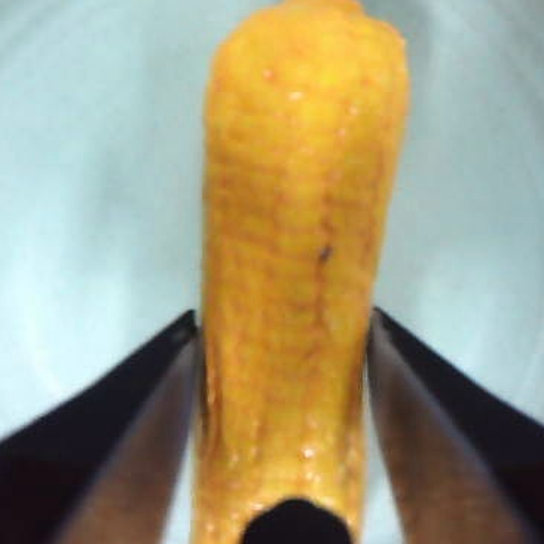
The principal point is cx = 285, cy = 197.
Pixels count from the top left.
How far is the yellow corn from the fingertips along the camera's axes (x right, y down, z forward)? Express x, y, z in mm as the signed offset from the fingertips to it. [4, -44, -22]
